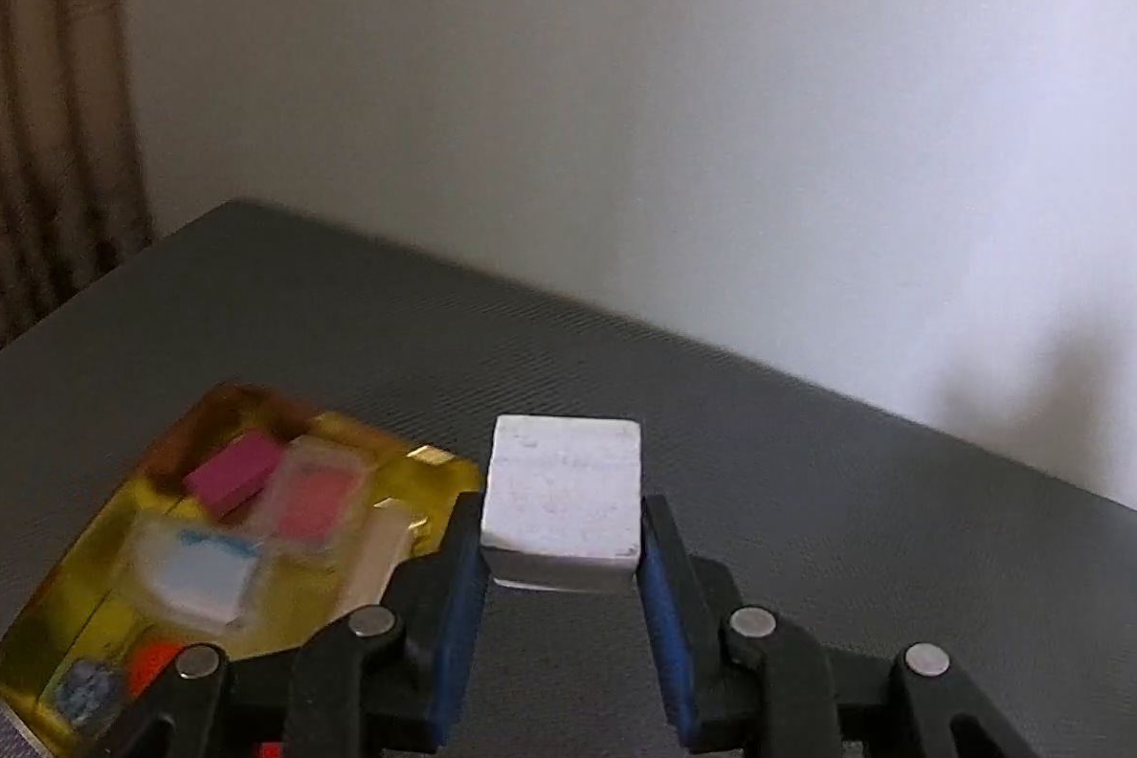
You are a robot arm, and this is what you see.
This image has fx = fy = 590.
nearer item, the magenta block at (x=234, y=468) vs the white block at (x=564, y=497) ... The white block
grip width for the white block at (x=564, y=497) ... 1.2 inches
